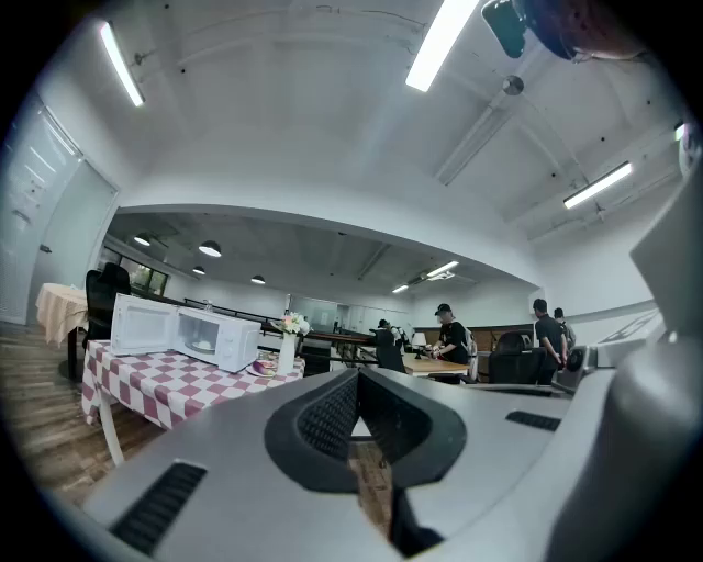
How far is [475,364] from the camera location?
1.643m

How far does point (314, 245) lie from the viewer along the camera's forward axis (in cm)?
433.3

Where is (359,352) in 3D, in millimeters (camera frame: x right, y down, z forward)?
(127, 1379, 3179)

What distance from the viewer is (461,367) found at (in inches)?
60.93

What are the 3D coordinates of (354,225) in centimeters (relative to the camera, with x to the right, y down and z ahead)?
(0.9, -64.9, 176.5)

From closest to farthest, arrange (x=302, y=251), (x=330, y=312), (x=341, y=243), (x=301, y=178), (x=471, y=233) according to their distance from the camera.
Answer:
(x=301, y=178) → (x=471, y=233) → (x=341, y=243) → (x=302, y=251) → (x=330, y=312)

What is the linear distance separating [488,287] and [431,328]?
7.369 feet

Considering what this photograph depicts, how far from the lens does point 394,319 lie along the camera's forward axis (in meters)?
5.610

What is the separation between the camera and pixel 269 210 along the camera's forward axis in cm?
162.6

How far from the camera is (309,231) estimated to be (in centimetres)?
378.6

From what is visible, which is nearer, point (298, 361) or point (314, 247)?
point (298, 361)

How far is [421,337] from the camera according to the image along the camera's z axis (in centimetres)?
209.2

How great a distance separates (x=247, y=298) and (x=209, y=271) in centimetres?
180.6

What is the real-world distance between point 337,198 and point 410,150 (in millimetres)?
1342

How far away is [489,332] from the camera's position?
337.2 cm

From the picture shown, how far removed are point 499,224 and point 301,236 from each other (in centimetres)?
431.5

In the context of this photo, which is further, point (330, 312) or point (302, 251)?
point (330, 312)
